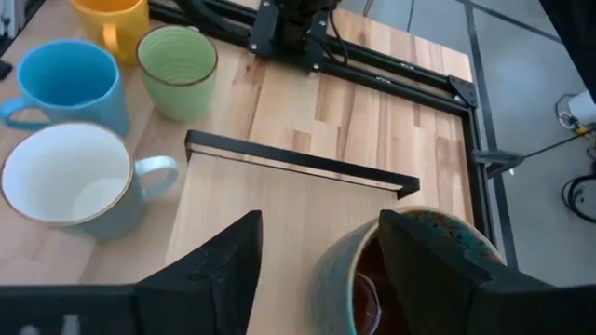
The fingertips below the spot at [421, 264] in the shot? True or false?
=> False.
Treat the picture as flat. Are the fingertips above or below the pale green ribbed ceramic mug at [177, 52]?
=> In the picture, the fingertips are below the pale green ribbed ceramic mug at [177, 52].
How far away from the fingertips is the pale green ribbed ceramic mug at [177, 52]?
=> roughly 33.9 cm
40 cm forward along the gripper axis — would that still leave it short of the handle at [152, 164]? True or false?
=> False.
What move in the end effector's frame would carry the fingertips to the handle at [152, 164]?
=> It's 14.9 cm left, 4.0 cm down and 17.6 cm forward.
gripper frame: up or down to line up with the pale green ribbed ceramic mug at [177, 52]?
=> Go up.
